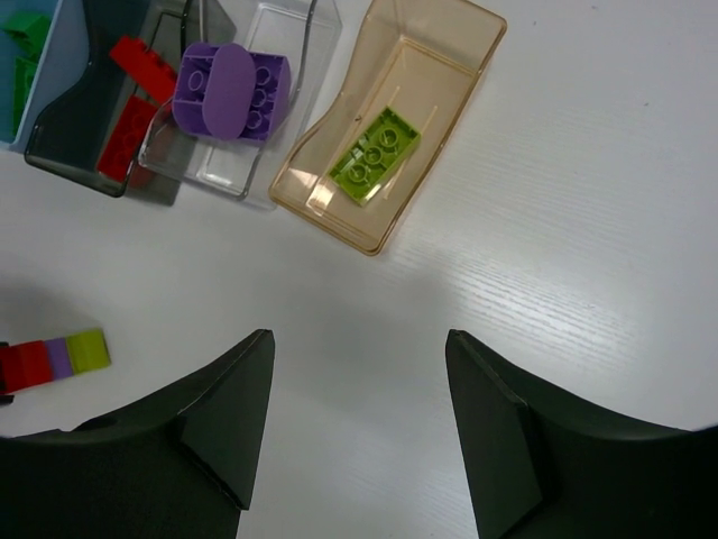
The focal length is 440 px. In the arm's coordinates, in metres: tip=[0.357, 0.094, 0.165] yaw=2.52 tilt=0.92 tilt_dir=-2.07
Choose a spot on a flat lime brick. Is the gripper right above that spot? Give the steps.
Flat lime brick: pixel (373, 155)
Spot straight below the gripper: (399, 316)
Gap right in the image ≈ -0.017 m
Gap up in the image ≈ 0.115 m
Image right, in the arm's axes = (cos(yaw), sin(yaw)) = (cos(2.52), sin(2.52)) = (-0.813, 0.582)
Image up, in the arm's axes = (-sin(yaw), cos(yaw)) = (-0.582, -0.813)
Move = gap right × image right + gap up × image up = -0.017 × (-0.813, 0.582) + 0.115 × (-0.582, -0.813) = (-0.053, -0.103) m
Target = tip + move = (0.357, 0.094) + (-0.053, -0.103) = (0.304, -0.009) m
Length of the move = √((-0.053)² + (-0.103)²) = 0.116 m
Lined up (within 0.02 m)? 0.116 ≥ 0.02, so no
